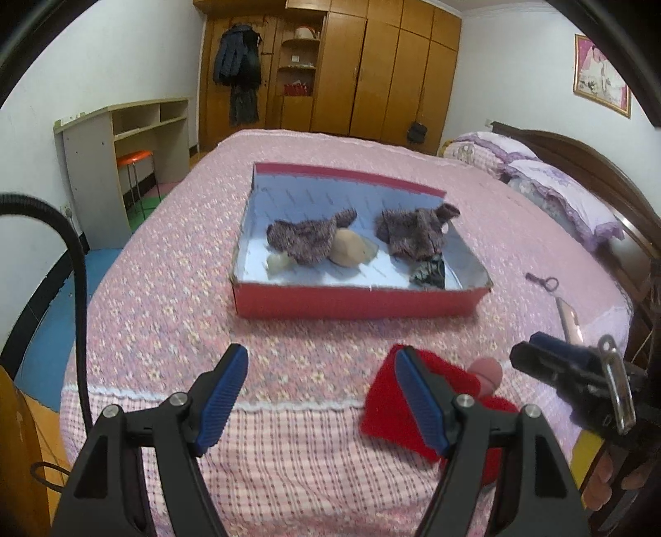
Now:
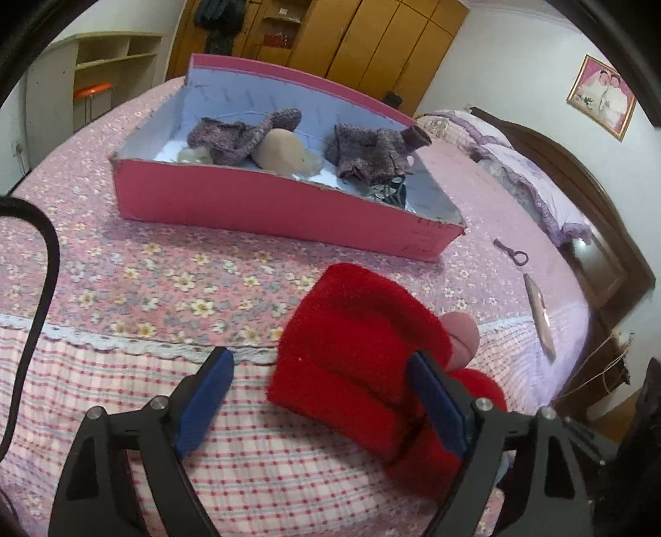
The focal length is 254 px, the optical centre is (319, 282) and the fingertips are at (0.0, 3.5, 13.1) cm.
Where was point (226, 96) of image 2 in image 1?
[289, 196]
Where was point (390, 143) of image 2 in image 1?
[427, 225]
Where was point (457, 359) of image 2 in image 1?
[484, 392]
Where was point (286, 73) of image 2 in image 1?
[335, 171]
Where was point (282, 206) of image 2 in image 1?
[360, 303]
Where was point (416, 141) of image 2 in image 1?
[447, 215]
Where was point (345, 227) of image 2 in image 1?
[402, 308]
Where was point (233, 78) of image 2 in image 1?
[293, 181]
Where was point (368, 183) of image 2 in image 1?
[414, 260]
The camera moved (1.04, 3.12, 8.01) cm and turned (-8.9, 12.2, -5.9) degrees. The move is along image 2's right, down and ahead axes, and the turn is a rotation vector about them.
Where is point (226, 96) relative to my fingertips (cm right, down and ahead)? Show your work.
Same point in image 1: (289, 196)
Lens distortion: too large to triangulate
Depth by eye ≈ 20.4 cm
Right of the camera ≈ -9.9 cm
Down from the camera ≈ -19.8 cm
From the fingertips = (right, down, depth) − fingertips = (-9.9, -19.8, 20.4) − (0.0, 3.5, 13.1) = (-9.9, -23.3, 7.3) cm
Between the fingers? no
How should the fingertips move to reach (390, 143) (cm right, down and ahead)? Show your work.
Same point in image 1: (427, 225)
Lens distortion: too large to triangulate
Depth by eye ≈ 21.9 cm
Right of the camera ≈ 7.1 cm
Down from the camera ≈ -13.8 cm
From the fingertips = (right, down, depth) − fingertips = (7.1, -13.8, 21.9) − (0.0, 3.5, 13.1) = (7.1, -17.3, 8.8) cm
Between the fingers? no
